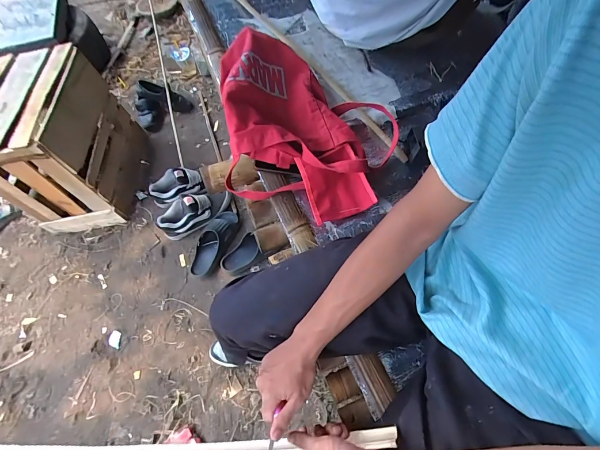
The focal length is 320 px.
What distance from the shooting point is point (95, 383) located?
1014 millimetres

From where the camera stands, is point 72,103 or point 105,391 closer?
point 105,391

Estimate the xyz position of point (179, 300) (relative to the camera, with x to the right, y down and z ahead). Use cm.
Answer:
(-39.7, 25.0, 109.2)

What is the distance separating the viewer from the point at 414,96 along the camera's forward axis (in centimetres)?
74.3

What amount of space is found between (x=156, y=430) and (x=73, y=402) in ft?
0.92

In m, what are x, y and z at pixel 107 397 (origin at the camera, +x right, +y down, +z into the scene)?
(-0.567, 0.512, 0.993)

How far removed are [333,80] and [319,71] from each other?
0.04 meters

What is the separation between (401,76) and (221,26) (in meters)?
0.49

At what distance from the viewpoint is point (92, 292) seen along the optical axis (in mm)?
1161

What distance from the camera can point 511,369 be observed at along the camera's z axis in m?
0.35

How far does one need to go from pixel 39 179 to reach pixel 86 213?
0.659ft

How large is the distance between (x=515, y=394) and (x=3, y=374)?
1.42 metres

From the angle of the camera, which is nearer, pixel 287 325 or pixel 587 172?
pixel 587 172

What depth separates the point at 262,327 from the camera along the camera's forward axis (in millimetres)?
488

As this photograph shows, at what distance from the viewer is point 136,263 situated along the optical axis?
3.921 ft

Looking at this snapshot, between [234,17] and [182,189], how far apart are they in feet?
1.97

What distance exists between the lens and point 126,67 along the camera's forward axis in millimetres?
1731

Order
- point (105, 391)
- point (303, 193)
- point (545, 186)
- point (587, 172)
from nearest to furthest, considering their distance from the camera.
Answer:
1. point (587, 172)
2. point (545, 186)
3. point (303, 193)
4. point (105, 391)

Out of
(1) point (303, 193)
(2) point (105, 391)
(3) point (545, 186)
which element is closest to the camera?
(3) point (545, 186)

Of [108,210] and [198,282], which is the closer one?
[198,282]

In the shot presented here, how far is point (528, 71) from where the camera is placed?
21.1cm

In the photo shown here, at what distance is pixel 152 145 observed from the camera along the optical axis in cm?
149.6

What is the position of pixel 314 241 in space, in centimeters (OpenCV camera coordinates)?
(2.7, 3.1, 59.2)
